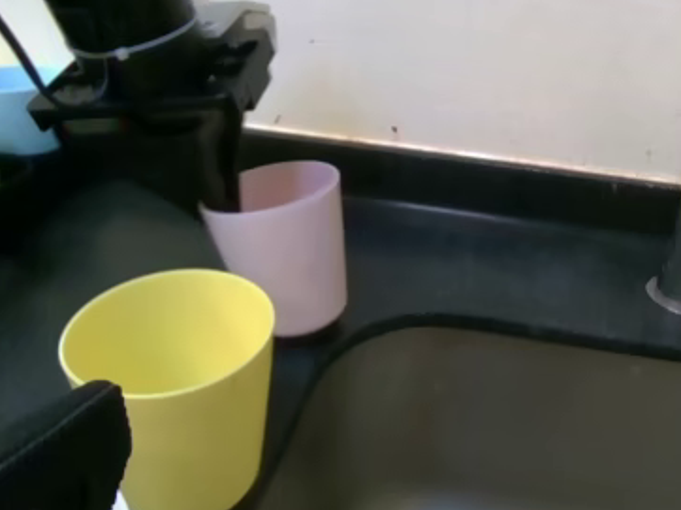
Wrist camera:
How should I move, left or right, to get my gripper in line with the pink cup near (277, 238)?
Left.
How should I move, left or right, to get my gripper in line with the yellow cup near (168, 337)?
Left.
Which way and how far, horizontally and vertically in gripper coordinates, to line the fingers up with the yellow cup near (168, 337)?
Left by 11.8 cm, then down by 10.2 cm.
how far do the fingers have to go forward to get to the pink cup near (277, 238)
About 18.2 cm.
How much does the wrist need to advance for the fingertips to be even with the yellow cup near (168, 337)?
About 13.6 cm.
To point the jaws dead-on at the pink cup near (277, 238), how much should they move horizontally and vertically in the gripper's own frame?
Left by 7.8 cm, then down by 7.8 cm.
